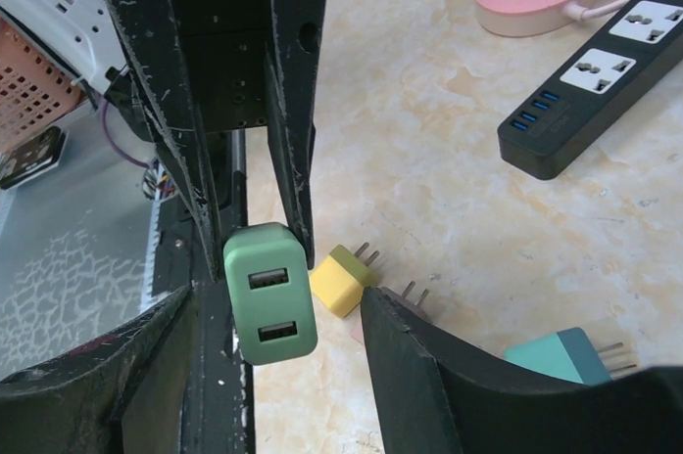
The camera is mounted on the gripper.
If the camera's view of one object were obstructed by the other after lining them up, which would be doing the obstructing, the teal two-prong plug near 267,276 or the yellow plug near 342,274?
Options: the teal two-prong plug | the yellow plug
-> the teal two-prong plug
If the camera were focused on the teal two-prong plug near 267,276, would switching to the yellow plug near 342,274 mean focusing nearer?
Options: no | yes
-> no
